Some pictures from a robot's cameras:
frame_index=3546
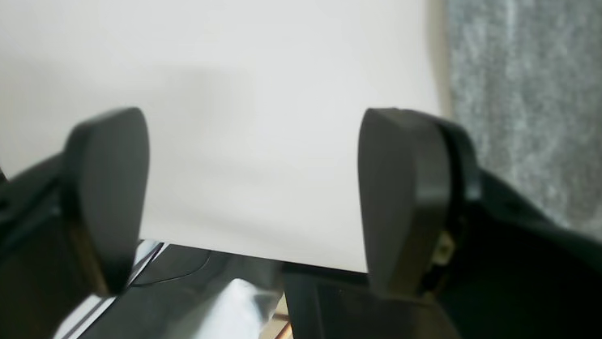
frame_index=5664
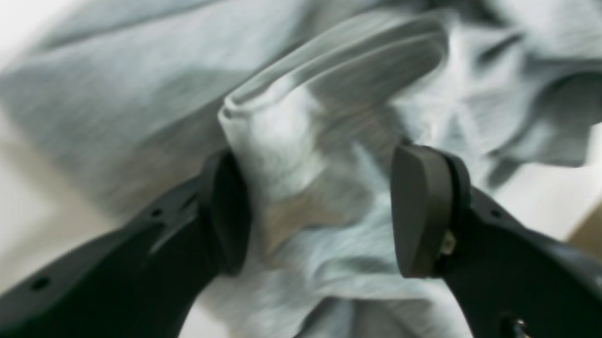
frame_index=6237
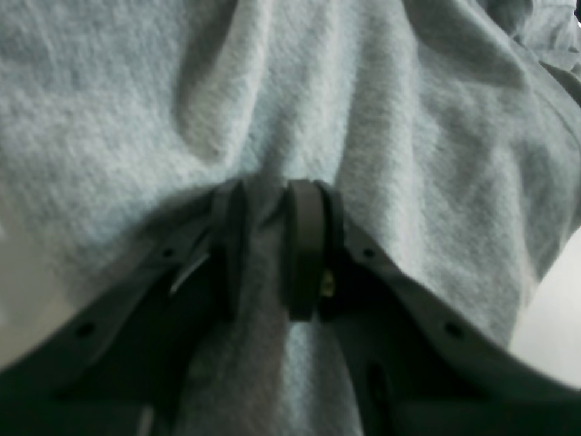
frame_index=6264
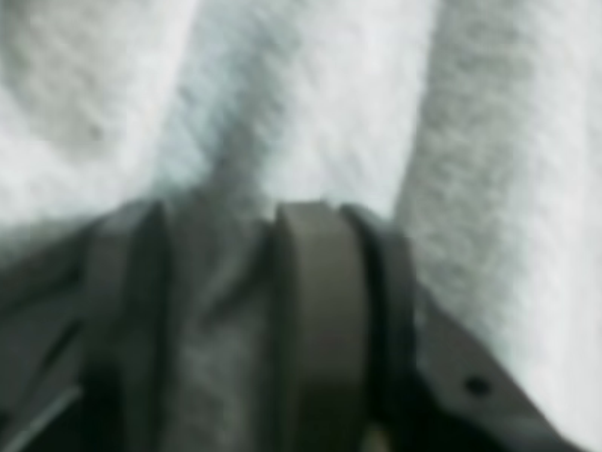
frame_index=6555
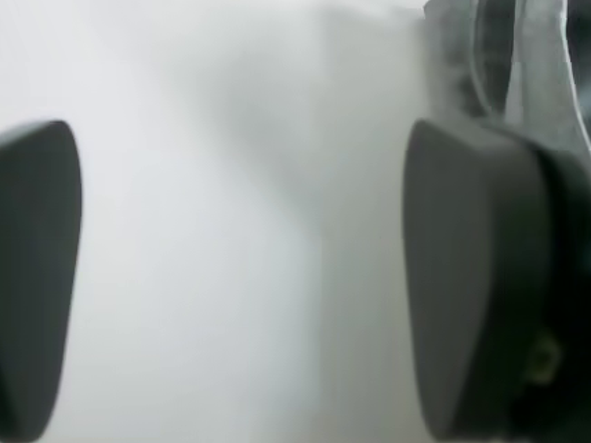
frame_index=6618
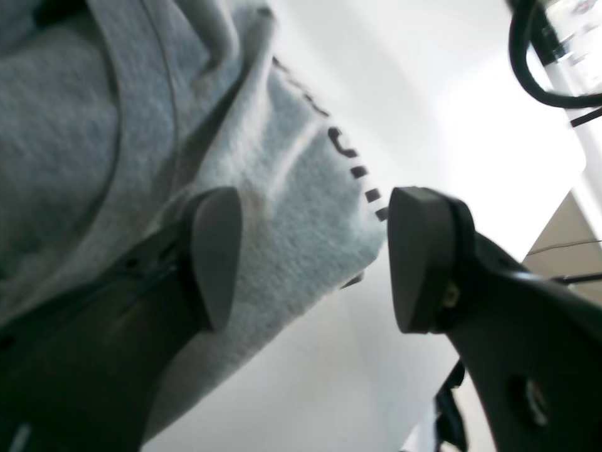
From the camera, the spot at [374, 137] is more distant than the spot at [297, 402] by 86 mm.
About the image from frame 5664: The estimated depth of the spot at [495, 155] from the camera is 165 mm.
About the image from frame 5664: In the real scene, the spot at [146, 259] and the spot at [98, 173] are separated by 54 mm, point to point.
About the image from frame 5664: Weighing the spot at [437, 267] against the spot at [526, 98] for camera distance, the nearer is the spot at [437, 267].
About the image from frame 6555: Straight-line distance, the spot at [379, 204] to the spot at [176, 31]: 97 mm.
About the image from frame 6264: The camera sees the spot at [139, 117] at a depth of 104 mm.
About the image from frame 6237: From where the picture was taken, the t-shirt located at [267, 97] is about 112 mm away.
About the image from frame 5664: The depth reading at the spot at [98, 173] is 108 mm.
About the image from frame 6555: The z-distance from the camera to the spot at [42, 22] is 260 mm.
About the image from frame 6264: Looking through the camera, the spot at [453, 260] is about 119 mm away.
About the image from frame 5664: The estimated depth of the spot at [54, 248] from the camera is 112 mm.
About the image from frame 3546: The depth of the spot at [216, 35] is 199 mm.
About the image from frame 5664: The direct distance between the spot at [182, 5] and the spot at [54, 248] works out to 93 mm.
